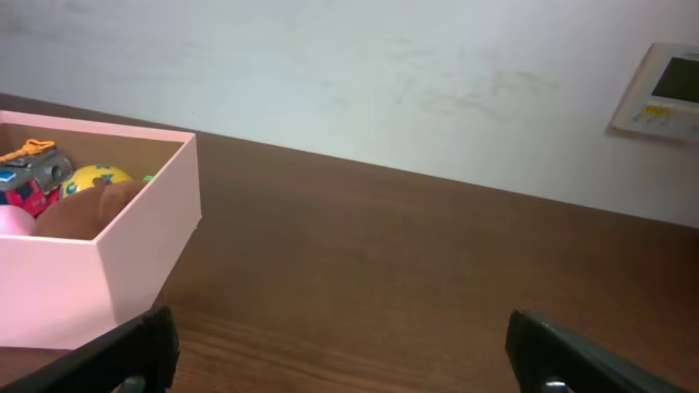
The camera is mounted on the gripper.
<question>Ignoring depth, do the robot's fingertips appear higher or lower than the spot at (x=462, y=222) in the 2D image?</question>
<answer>lower</answer>
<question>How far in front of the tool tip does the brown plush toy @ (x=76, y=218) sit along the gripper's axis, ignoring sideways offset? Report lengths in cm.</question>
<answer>roughly 16.6cm</answer>
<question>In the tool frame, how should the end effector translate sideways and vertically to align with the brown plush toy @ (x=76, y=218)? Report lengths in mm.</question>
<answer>209mm to the left, 58mm down</answer>
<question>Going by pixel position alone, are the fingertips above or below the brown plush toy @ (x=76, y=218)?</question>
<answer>below</answer>
